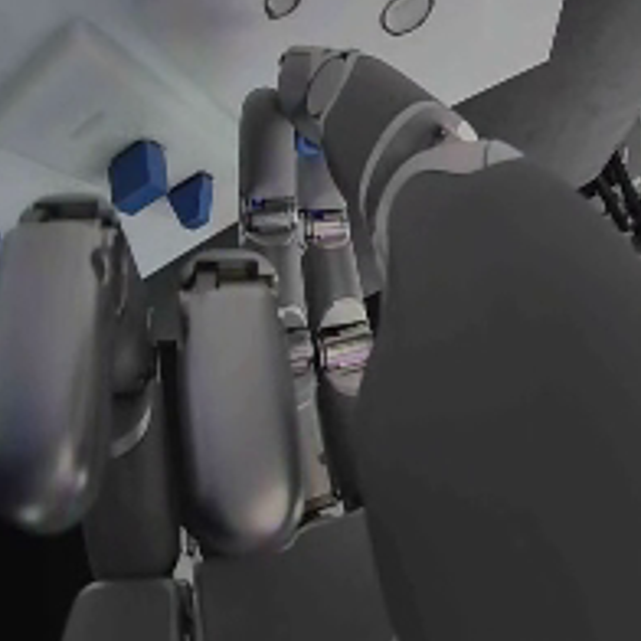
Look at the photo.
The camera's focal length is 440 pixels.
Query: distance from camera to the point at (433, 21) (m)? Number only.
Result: 0.156
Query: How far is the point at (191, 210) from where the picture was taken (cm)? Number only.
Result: 19.7
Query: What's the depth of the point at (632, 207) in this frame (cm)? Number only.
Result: 66.6
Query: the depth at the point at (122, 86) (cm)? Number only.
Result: 13.5
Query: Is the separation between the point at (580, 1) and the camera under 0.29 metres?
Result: yes
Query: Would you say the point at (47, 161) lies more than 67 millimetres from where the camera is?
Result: yes
